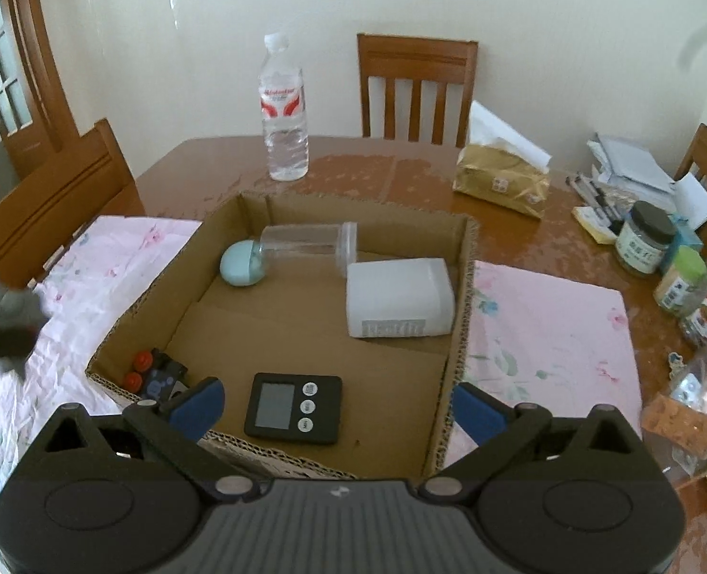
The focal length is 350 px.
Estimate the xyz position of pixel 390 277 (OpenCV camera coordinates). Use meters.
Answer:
(0.030, -0.008, 0.284)

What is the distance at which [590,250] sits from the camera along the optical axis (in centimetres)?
39.1

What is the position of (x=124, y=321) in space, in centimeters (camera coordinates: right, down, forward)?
(-18.2, 2.6, 23.9)

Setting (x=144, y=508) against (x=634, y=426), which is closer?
(x=144, y=508)

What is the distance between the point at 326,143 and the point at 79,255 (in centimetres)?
45.9

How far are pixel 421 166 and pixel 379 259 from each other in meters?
0.245

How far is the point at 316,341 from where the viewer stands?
0.291m

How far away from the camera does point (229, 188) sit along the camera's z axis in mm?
507

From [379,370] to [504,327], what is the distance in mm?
134

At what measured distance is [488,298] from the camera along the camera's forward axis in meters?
0.338

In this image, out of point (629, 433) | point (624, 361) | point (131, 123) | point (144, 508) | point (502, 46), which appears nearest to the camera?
point (144, 508)

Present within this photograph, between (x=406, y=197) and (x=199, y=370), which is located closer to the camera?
(x=199, y=370)

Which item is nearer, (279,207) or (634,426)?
(634,426)

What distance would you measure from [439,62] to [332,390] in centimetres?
108.0

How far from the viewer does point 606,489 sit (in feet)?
0.147

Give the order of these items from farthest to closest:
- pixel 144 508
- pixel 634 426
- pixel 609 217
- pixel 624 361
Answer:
pixel 609 217 → pixel 624 361 → pixel 634 426 → pixel 144 508

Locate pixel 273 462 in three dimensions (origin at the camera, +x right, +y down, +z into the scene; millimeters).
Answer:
(-42, 93, 168)

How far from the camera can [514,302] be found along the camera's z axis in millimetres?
333

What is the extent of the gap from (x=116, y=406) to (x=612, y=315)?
516 mm

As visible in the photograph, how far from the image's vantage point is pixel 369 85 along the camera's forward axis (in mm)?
1052

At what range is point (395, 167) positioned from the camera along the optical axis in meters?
0.527

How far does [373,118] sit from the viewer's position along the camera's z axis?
113.3 centimetres

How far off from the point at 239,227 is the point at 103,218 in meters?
0.311
